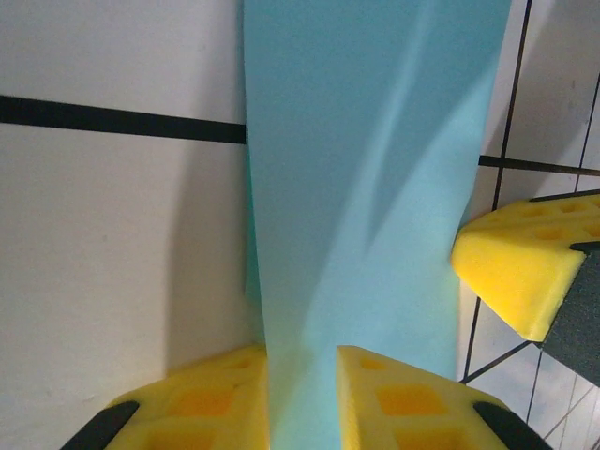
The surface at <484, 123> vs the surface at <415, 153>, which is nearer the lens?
the surface at <415, 153>
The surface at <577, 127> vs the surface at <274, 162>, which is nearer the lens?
the surface at <274, 162>
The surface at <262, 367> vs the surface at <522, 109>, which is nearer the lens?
the surface at <262, 367>
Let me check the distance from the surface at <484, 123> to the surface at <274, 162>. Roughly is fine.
9 cm
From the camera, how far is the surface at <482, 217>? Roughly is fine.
15 cm
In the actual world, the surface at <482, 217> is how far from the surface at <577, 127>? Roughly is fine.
10 cm
